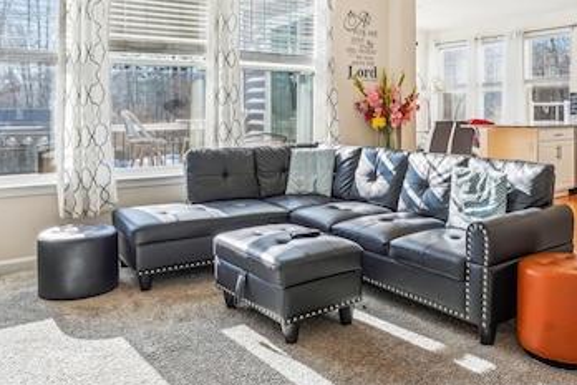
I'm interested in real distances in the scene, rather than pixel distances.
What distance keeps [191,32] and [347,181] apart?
6.14 ft

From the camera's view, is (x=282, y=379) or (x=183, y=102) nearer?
(x=282, y=379)

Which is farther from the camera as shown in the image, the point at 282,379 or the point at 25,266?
the point at 25,266

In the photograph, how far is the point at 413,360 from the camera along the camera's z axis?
2.56 metres

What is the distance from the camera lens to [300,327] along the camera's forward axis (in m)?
3.03

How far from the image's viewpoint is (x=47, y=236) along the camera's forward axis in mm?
3638

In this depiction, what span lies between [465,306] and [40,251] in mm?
2539

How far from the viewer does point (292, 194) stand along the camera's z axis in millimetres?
4596

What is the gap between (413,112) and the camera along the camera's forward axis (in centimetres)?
558

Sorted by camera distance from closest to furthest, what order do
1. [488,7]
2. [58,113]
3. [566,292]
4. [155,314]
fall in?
[566,292], [155,314], [58,113], [488,7]

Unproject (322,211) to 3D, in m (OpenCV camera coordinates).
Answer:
(0.26, 0.13, 3.93)

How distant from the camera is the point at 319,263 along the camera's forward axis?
2.84 meters

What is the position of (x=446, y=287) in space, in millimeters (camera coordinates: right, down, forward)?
(828, 491, 2817)

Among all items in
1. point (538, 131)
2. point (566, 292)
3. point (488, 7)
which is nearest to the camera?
point (566, 292)

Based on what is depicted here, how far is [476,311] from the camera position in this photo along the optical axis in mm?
2673

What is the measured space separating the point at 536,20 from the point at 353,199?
5942 millimetres

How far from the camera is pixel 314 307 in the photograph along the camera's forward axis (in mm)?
2847

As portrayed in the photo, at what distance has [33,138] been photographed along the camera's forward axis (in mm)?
4400

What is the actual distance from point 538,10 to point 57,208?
24.2 feet

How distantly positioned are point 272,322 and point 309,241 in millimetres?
492

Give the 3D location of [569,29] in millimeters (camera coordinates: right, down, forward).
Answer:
(4405, -2546, 7821)

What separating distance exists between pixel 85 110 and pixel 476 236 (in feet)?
9.94

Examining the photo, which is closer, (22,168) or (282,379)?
(282,379)
